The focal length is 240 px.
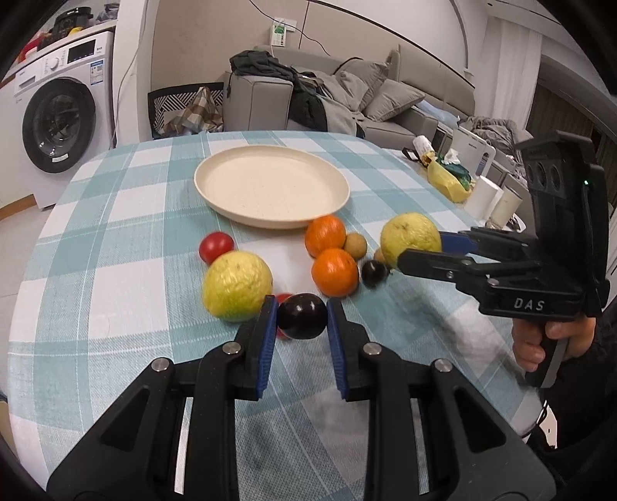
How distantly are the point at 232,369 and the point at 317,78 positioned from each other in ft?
4.71

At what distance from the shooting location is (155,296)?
0.16 meters

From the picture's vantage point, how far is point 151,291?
165 mm

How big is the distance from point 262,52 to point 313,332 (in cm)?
116.6

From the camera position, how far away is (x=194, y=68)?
1125 millimetres

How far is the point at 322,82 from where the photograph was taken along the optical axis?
3.623 feet

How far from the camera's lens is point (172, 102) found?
1179 mm

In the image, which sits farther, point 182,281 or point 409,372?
point 182,281

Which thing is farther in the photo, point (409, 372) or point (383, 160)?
point (383, 160)

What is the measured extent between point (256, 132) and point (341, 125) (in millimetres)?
715

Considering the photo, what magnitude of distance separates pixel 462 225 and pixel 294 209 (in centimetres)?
29.7

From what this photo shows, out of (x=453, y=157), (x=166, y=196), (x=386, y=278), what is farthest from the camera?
(x=453, y=157)

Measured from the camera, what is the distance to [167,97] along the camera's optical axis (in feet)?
3.73

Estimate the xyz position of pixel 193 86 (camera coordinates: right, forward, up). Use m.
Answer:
(-0.698, 1.186, 1.010)

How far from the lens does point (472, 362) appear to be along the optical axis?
0.16 meters

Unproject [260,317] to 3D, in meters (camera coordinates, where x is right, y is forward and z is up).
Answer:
(-0.018, 0.100, -0.033)

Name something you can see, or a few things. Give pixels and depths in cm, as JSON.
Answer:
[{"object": "grey sofa", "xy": [390, 100], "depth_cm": 128.3}, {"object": "dark plum", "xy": [303, 320], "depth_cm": 10.8}, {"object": "cream plate", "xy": [201, 189], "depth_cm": 25.1}, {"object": "red tomato", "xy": [216, 247], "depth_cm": 18.5}]

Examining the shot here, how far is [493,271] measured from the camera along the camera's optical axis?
110mm
